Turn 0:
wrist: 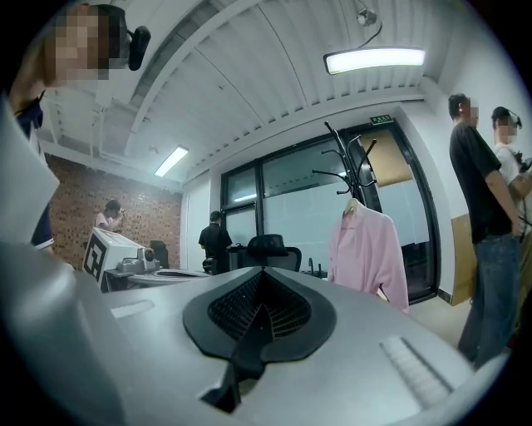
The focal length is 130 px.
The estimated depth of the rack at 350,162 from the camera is 2 feet.
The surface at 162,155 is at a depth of 7 feet.
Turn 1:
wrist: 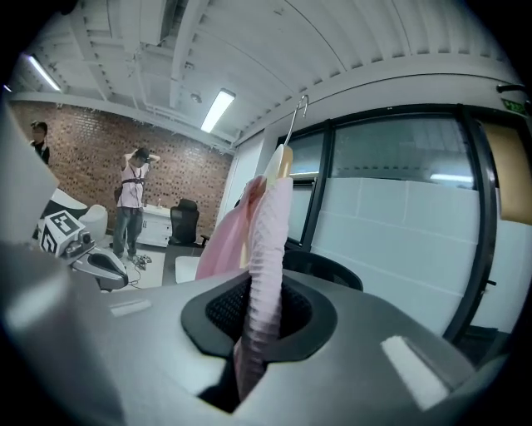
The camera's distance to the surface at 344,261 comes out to 3 feet.
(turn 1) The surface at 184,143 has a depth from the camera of 7 feet.
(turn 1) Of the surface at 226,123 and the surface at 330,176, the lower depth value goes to the surface at 330,176.
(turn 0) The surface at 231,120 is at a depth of 6 feet.
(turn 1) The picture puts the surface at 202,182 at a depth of 9 feet.
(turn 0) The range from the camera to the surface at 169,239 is 8 feet.
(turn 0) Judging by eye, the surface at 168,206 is 9 feet from the camera.
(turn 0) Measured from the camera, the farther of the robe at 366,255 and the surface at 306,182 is the surface at 306,182.
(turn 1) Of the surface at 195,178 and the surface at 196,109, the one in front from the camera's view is the surface at 196,109.
